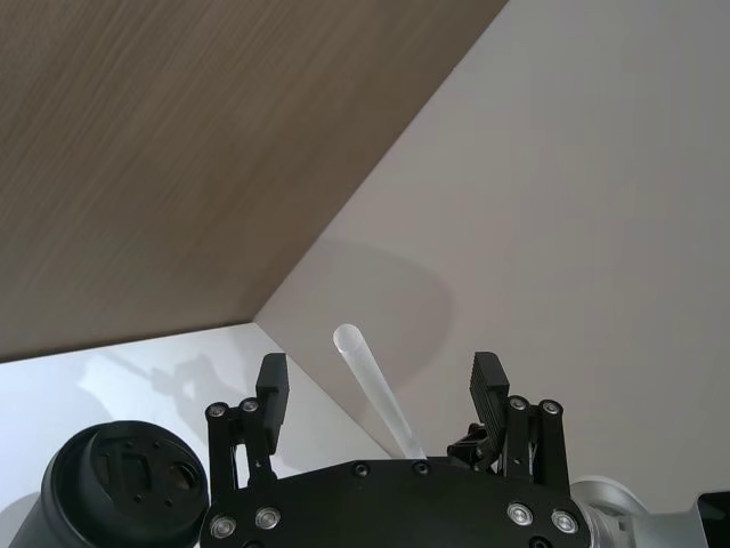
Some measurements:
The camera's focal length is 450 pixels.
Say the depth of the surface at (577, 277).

about 64.3 centimetres

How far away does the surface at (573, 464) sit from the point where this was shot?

about 65.2 centimetres

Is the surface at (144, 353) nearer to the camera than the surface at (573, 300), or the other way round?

the surface at (144, 353)

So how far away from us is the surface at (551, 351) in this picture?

about 65.7 centimetres

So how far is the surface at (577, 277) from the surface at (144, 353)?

about 58.0 centimetres

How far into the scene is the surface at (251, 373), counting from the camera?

about 63.7 centimetres

